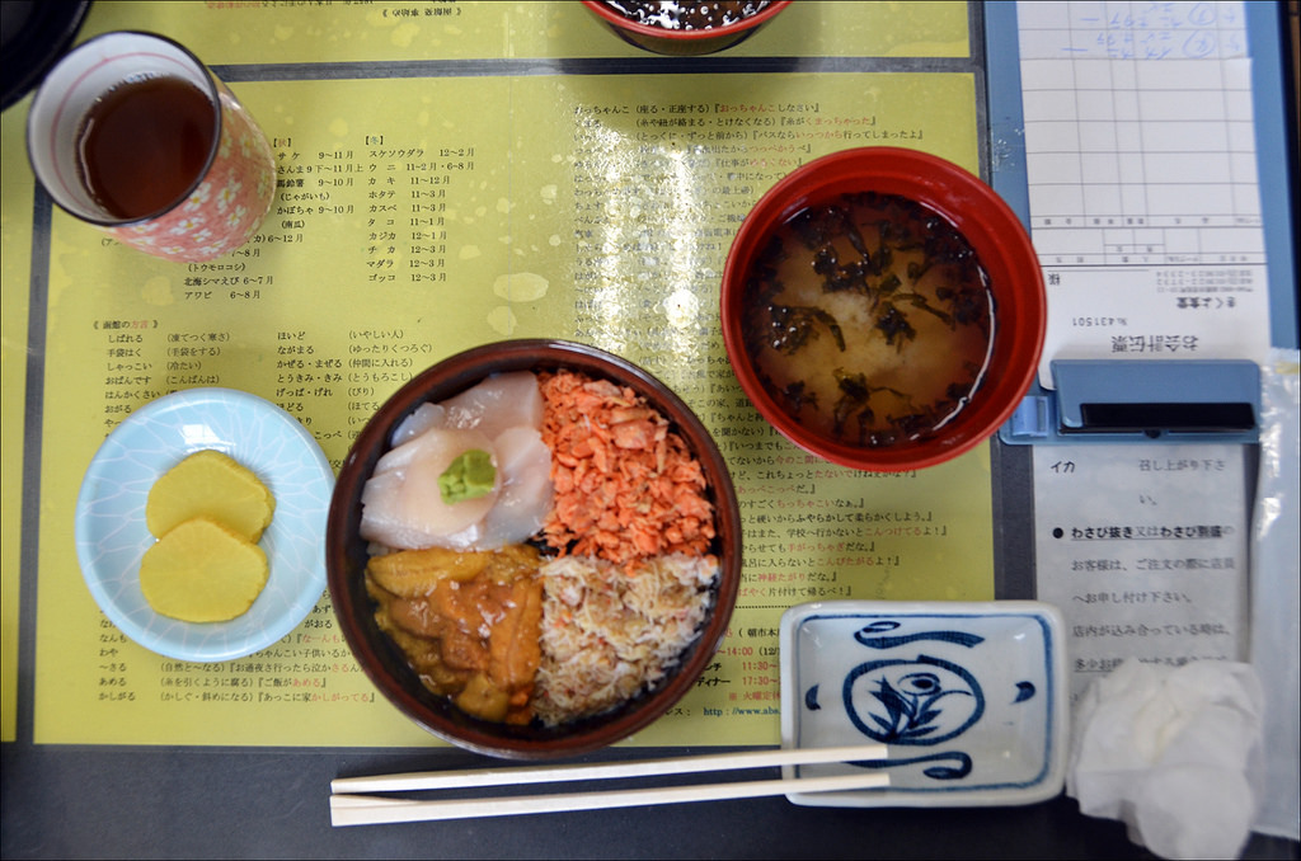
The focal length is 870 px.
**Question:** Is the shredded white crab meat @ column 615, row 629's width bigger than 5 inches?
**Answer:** No

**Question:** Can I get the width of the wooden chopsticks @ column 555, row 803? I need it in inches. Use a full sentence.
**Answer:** In reality, the wooden chopsticks @ column 555, row 803 are 0.6 inches wide.

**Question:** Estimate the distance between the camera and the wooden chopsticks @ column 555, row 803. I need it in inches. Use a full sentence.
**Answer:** The estimated depth of the wooden chopsticks @ column 555, row 803 from the camera is 12.5 inches.

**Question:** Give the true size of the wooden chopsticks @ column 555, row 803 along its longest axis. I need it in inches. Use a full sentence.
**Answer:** The longest visible dimension of the wooden chopsticks @ column 555, row 803 is 8.1 inches.

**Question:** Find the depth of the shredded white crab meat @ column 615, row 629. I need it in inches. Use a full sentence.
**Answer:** The estimated depth of the shredded white crab meat @ column 615, row 629 from the camera is 11.5 inches.

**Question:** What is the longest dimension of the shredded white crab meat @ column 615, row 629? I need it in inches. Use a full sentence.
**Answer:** The length of the shredded white crab meat @ column 615, row 629 is about 3.1 inches.

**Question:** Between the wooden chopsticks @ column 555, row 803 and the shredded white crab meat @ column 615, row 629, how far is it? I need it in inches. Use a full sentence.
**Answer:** As the crow flies, the shredded white crab meat @ column 615, row 629 to the wooden chopsticks @ column 555, row 803 is 3.0 inches.

